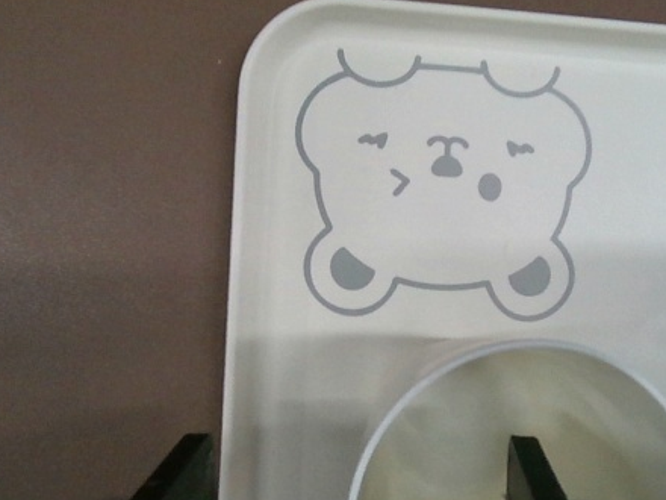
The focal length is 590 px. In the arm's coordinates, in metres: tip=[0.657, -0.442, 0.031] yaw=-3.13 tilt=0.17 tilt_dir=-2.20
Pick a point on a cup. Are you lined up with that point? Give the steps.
Cup: at (574, 406)
Where the gripper would land: (359, 468)
Gap right in the picture: about 0.074 m
Gap up in the picture: about 0.011 m
Picture right, in the arm's axes = (cos(yaw), sin(yaw)) = (cos(-3.13), sin(-3.13)) = (-1.000, -0.012)
Picture up, in the arm's axes = (-sin(yaw), cos(yaw)) = (0.012, -1.000)
Move = gap right * picture right + gap up * picture up = 0.074 * (-1.000, -0.012) + 0.011 * (0.012, -1.000) = (-0.074, -0.012) m
Goal = tip + move = (0.657, -0.442) + (-0.074, -0.012) = (0.583, -0.454) m
Distance to move = sqrt((-0.074)^2 + (-0.012)^2) = 0.075 m
Lined up (within 0.02 m)? 0.075 >= 0.02, so no
